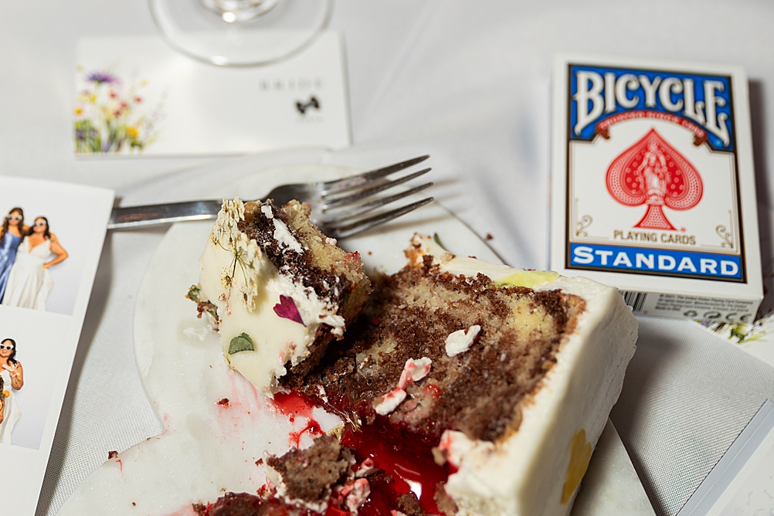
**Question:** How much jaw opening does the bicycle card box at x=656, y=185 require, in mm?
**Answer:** Around 71 millimeters.

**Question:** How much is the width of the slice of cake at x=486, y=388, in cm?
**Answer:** Around 6.7 centimeters.

